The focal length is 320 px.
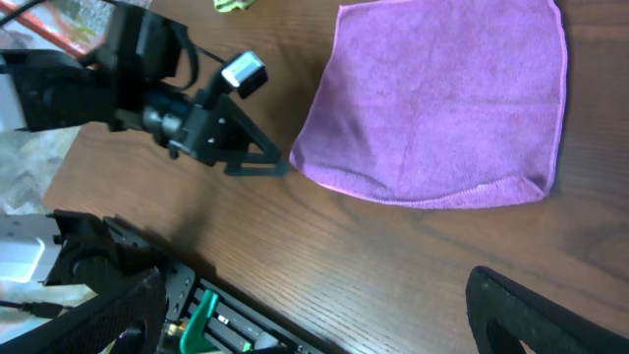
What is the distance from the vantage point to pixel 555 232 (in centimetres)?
27.9

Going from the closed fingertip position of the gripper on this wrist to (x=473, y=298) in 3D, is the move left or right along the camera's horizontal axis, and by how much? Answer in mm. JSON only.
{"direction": "right", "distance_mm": 47}

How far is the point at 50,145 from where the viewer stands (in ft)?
3.214

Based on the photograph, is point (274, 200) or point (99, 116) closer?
point (99, 116)

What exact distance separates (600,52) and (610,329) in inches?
10.00

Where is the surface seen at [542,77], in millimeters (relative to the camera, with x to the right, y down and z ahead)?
(240, -102, 328)

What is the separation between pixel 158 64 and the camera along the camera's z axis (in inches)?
12.72

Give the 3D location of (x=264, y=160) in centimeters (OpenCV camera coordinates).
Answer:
(-4.5, -1.4, 30.9)

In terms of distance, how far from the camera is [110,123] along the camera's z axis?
317mm

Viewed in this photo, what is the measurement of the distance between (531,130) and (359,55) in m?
0.243

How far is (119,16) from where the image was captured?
0.300 meters

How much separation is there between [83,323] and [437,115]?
374mm

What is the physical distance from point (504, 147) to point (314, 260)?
0.240m

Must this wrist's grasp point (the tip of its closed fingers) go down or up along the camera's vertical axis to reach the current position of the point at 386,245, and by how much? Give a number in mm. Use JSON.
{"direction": "down", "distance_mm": 41}

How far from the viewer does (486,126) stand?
1.110ft

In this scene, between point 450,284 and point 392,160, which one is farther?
point 392,160

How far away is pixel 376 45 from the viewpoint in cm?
44.7

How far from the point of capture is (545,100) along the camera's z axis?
31.9 centimetres

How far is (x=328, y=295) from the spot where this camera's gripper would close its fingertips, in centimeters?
28.4

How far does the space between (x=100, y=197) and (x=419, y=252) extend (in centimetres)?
65.3

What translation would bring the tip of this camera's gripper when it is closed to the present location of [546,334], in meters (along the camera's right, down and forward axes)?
(0.048, -0.003, -0.031)

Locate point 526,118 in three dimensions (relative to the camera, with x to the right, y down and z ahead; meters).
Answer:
(0.219, -0.058, 0.322)

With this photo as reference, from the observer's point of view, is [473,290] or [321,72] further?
[321,72]

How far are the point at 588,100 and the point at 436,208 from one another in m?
0.173

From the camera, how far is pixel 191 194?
0.531m

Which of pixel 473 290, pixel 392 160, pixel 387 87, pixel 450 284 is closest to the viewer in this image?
pixel 473 290

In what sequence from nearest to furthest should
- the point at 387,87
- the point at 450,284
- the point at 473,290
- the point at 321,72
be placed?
1. the point at 473,290
2. the point at 450,284
3. the point at 387,87
4. the point at 321,72
